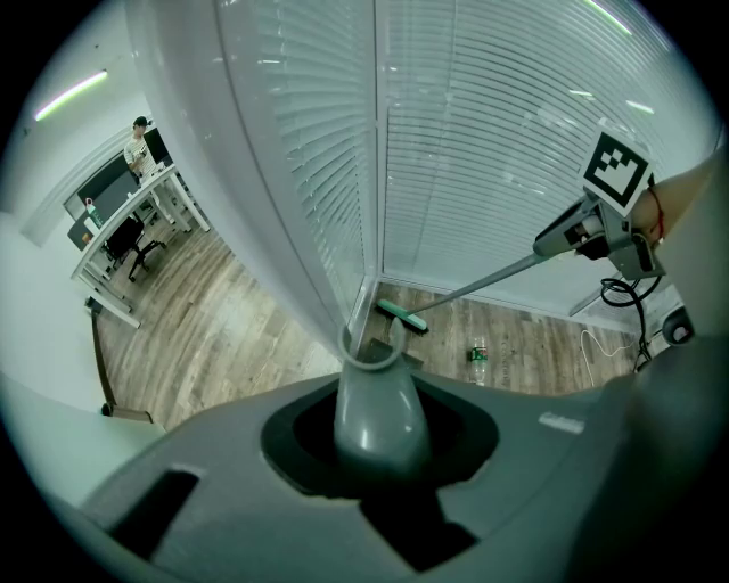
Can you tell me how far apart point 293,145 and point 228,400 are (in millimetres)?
986

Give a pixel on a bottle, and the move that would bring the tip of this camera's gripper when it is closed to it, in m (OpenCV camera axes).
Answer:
[480,355], offset (0.459, 0.224, 0.511)

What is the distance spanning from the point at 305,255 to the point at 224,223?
0.096 m

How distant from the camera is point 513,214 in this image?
44.8 cm

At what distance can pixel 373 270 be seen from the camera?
2.751 ft

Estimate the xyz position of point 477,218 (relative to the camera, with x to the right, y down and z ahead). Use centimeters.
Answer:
(37.7, -24.7, 51.0)

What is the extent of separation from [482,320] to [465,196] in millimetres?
603

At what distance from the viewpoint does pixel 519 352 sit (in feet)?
2.152

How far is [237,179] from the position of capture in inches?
3.57

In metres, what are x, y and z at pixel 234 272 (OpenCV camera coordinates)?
(-0.938, -0.119, 1.029)

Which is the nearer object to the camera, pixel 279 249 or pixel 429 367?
pixel 279 249

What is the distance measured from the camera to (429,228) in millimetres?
607

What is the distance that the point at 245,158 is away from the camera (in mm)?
88

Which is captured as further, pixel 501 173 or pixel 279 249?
pixel 501 173

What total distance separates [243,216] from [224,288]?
120.0 cm

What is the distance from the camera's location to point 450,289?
835 millimetres

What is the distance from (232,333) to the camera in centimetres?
77.9

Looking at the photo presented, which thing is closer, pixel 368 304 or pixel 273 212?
pixel 273 212
